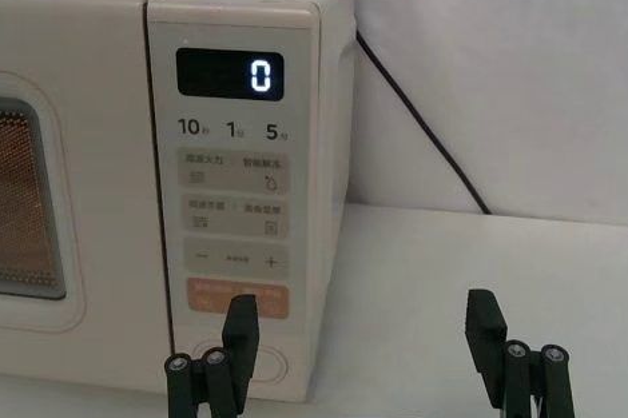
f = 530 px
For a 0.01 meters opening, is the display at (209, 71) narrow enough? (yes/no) No.
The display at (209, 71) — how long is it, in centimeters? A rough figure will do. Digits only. 5
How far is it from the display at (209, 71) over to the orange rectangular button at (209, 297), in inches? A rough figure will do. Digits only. 5
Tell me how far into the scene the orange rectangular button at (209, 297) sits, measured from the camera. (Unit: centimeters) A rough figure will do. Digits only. 31
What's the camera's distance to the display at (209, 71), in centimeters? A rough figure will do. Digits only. 26
